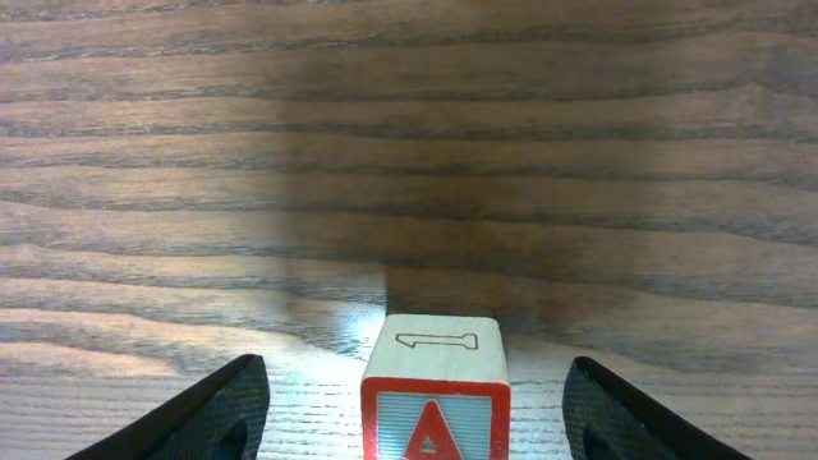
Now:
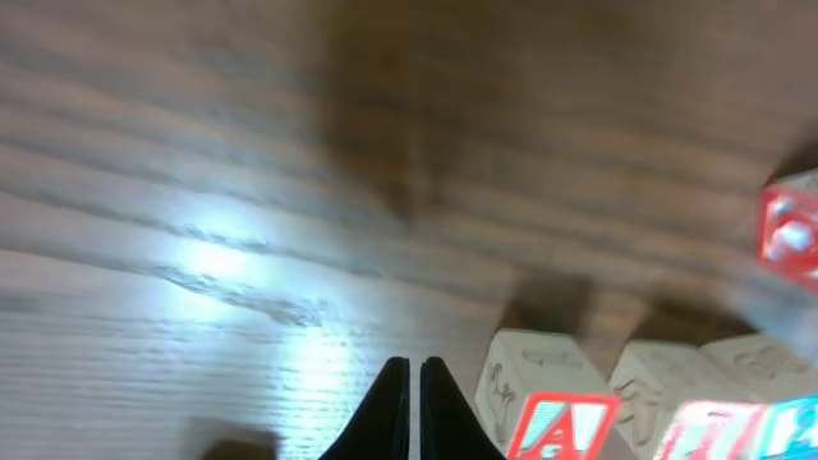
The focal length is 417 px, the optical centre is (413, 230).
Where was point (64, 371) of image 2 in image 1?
[756, 441]
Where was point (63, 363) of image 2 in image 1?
[757, 432]
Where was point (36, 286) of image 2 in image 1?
[752, 342]
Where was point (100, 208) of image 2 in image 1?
out of view
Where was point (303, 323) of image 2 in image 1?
out of view
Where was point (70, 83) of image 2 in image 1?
out of view
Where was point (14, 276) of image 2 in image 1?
[733, 332]
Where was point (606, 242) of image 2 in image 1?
out of view
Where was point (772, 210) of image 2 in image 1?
out of view
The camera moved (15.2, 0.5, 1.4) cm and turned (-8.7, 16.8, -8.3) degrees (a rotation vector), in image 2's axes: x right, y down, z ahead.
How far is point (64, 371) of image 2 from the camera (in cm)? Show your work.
In image 1: (756, 441)
Lens distortion: small
Without the rotation = (756, 441) rotated by (8.7, -16.8, 8.3) degrees = (553, 371)
Disparity in x = 553 - 64 = 489 px
Pixels from centre = 553 - 413 = 140 px
Depth = (focal length × move right - pixels from centre × move ahead) / disparity = (417 × 15.2 - 140 × 1.4) / 489 = (6338.4 - 196) / 489 = 6142.4 / 489 = 12.6 cm
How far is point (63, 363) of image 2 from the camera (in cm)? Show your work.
In image 1: (757, 432)
Lens distortion: small
Without the rotation = (757, 432) rotated by (8.7, -16.8, 8.3) degrees = (555, 364)
Disparity in x = 555 - 63 = 492 px
Pixels from centre = 555 - 413 = 142 px
Depth = (focal length × move right - pixels from centre × move ahead) / disparity = (417 × 15.2 - 142 × 1.4) / 492 = (6338.4 - 198.8) / 492 = 6139.6 / 492 = 12.5 cm
